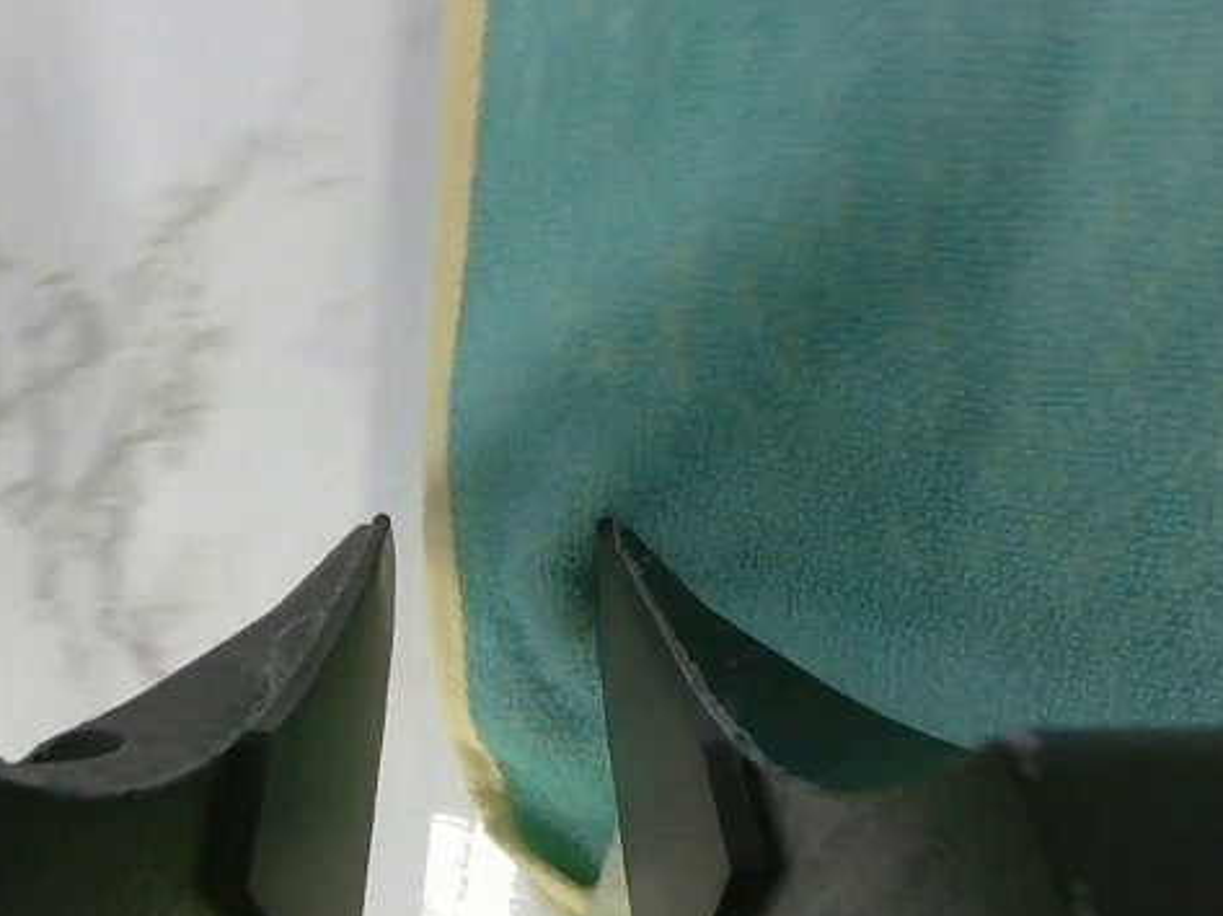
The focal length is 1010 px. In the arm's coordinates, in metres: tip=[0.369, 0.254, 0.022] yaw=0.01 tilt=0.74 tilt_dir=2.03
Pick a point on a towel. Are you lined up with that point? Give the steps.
Towel: at (885, 267)
Where the gripper would land if it went straight down: (509, 538)
Error right in the picture ≈ 0.051 m
Error up in the picture ≈ 0.042 m
Picture right, in the arm's axes = (cos(yaw), sin(yaw)) = (cos(0.01), sin(0.01)) = (1.000, 0.010)
Picture up, in the arm's axes = (-sin(yaw), cos(yaw)) = (-0.010, 1.000)
Move = error right × picture right + error up × picture up = 0.051 × (1.000, 0.010) + 0.042 × (-0.010, 1.000) = (0.051, 0.043) m
Target = tip + move = (0.369, 0.254) + (0.051, 0.043) = (0.420, 0.297) m
Length of the move = √(0.051² + 0.043²) = 0.067 m
Lined up (within 0.02 m)? 0.067 ≥ 0.02, so no
